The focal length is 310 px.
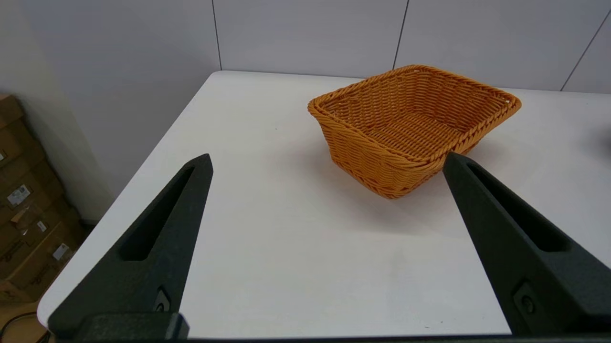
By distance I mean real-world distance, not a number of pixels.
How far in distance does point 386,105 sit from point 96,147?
813mm

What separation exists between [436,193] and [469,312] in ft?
0.556

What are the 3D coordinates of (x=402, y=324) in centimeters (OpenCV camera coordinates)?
(8.3, 13.5, 27.8)

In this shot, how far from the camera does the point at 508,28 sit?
63.9 cm

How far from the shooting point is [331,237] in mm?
351

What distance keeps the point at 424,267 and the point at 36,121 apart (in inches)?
43.55

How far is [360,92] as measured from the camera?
18.49 inches

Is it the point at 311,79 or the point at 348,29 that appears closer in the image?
the point at 348,29

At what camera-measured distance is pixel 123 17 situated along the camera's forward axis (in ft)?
2.104

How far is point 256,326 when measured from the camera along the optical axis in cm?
26.9

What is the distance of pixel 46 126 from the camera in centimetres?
90.0

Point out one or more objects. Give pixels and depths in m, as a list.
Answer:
- orange-tan basket [413, 126]: 0.544 m

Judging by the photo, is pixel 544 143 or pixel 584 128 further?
pixel 584 128

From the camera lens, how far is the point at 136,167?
0.907m

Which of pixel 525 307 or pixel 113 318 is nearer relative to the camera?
pixel 113 318

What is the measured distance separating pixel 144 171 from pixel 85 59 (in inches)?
19.08

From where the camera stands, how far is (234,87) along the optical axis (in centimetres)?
63.7

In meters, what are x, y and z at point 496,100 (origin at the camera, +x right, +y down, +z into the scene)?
(0.294, -0.119, 0.483)
